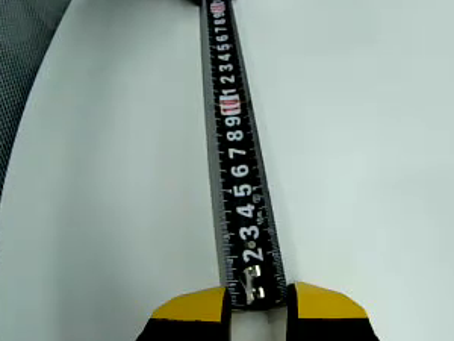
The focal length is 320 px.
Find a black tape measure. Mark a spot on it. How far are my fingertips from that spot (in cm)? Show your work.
Where the fingertips would meet: pixel (267, 275), depth ≈ 12.5 cm
Black tape measure: pixel (253, 276), depth ≈ 11.8 cm
Ahead = object depth - fingertip depth = 11.8 - 12.5 = -0.7 cm
Right of the fingertips ≈ -0.6 cm
Down from the fingertips ≈ -0.3 cm
Total distance = √(ahead² + right² + down²) = √((-0.7)² + (-0.6)² + (-0.3)²) = 1.0 cm
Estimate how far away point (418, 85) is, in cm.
17.8
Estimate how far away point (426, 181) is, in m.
0.144
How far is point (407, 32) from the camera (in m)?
0.204
